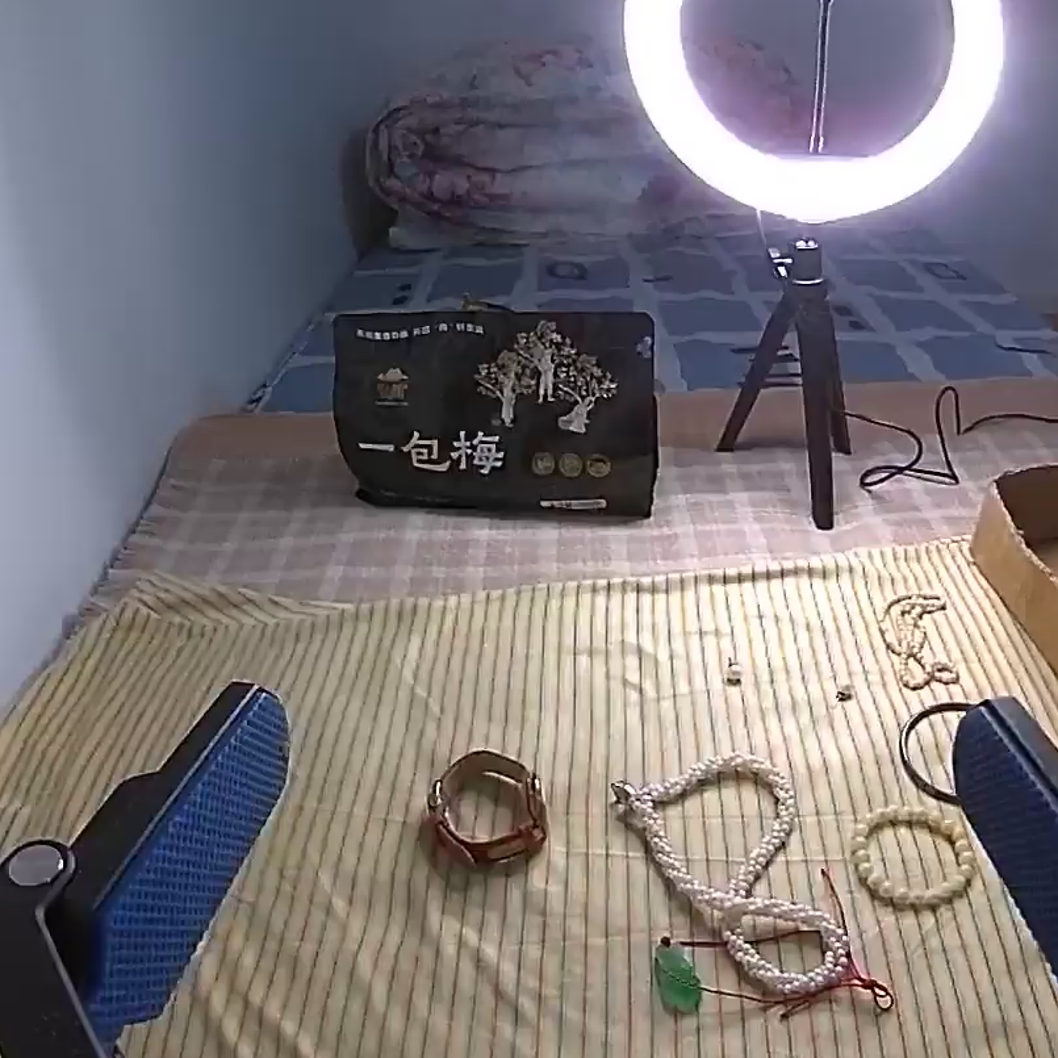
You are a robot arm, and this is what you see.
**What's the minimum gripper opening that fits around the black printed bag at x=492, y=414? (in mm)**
about 147 mm

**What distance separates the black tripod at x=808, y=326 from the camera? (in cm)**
about 56.5 cm

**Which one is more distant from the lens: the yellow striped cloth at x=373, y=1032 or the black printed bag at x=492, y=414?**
the black printed bag

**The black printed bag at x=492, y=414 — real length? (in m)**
about 0.242 m

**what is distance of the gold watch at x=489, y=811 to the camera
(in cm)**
about 37.3 cm

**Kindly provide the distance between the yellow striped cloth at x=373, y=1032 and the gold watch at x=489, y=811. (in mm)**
about 130 mm

